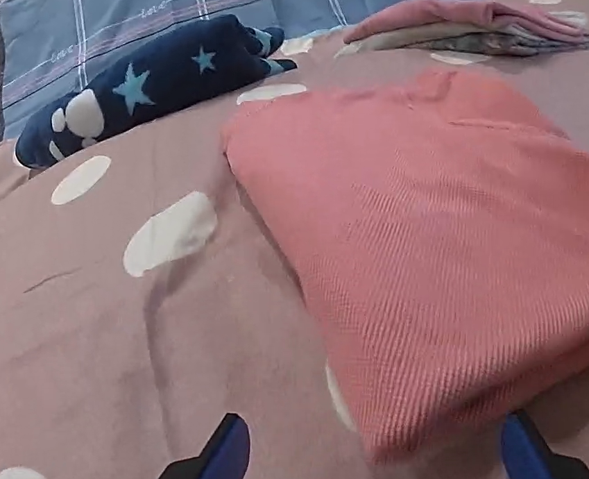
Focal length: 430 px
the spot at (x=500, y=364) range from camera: 4.3 inches
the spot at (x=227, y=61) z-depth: 16.1 inches
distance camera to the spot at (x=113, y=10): 34.6 inches
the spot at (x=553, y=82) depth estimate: 12.4 inches
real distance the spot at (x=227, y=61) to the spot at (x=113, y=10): 28.7 inches
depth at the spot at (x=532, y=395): 4.7 inches
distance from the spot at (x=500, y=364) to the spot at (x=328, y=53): 28.8 inches
